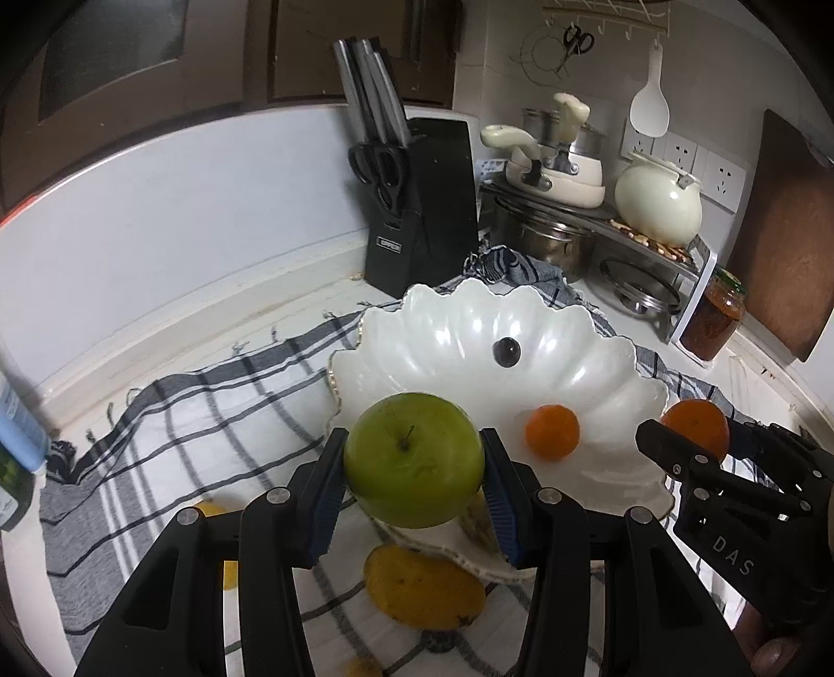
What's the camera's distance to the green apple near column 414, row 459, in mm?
About 87 mm.
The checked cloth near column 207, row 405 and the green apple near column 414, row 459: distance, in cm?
About 26.7 cm.
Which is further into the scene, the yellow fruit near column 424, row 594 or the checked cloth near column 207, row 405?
The checked cloth.
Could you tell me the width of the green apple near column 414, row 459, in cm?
About 4.3 cm.
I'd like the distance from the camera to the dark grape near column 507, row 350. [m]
About 0.312 m.
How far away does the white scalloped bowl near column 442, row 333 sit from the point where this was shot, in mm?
About 316 mm.
